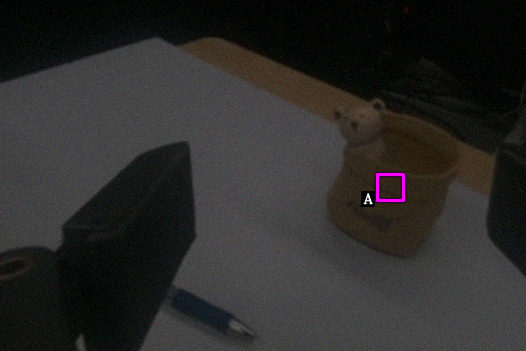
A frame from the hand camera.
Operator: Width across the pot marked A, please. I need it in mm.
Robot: ~74 millimetres.
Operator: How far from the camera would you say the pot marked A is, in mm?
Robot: ~260 millimetres.
